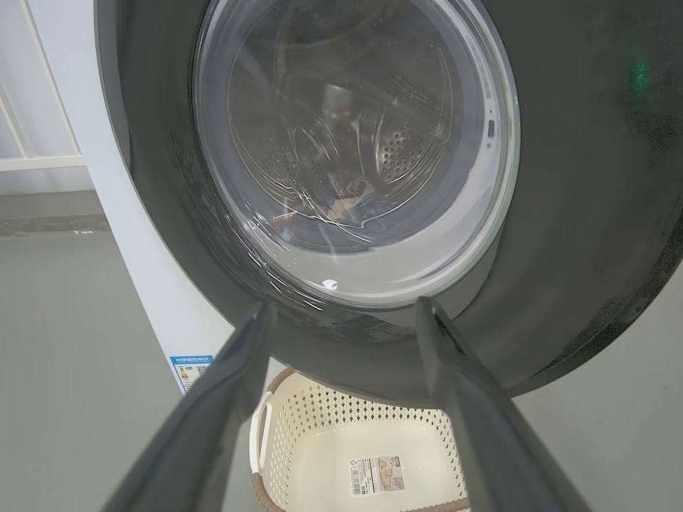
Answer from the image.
Q: Who's farther from the camera here, the spot at pixel (102, 307) or the spot at pixel (40, 210)?
A: the spot at pixel (40, 210)
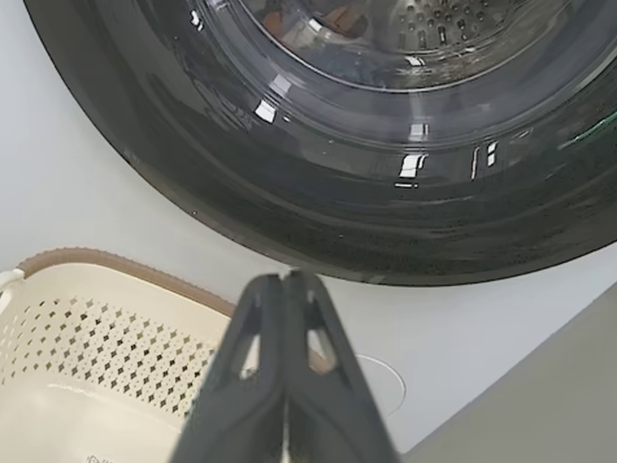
Q: Who's farther from the camera here, the spot at pixel (426, 340) or the spot at pixel (40, 259)?
A: the spot at pixel (426, 340)
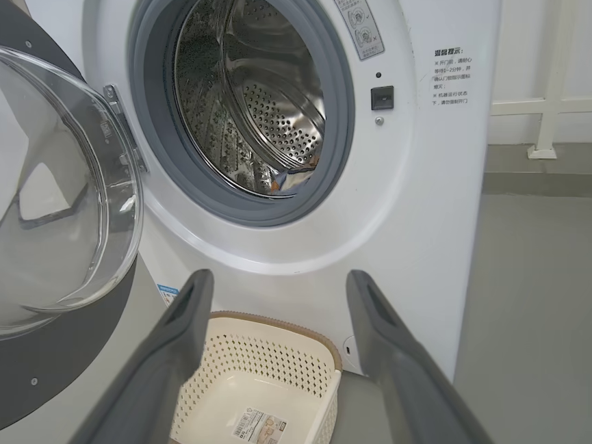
Q: Who's farther from the camera here, the basket near (256, 362) or the white rail near (544, 102)?
A: the white rail
